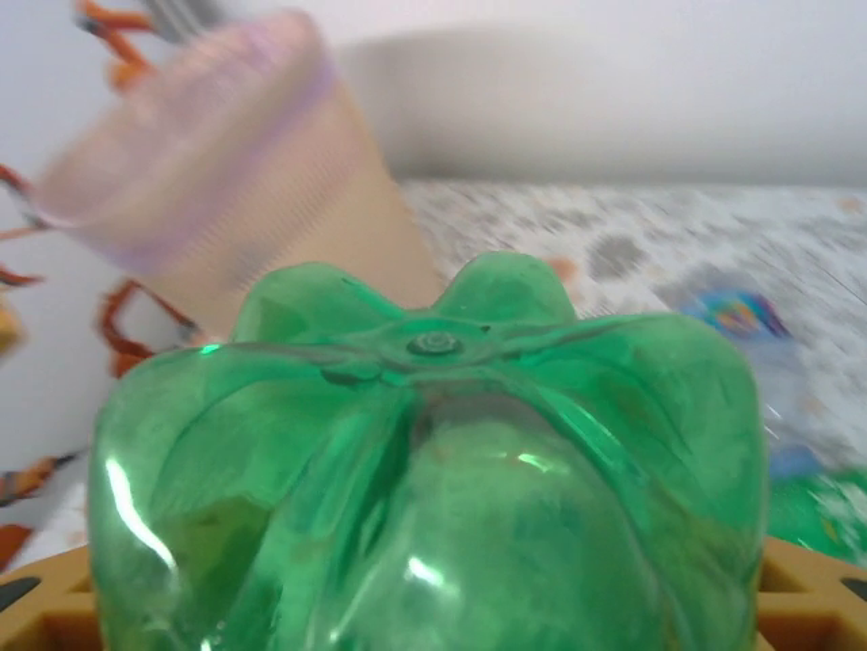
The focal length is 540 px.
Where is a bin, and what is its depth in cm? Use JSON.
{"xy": [205, 163], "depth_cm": 34.7}
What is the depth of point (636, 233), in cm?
53.9
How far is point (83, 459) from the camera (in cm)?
75.0
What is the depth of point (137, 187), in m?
0.34
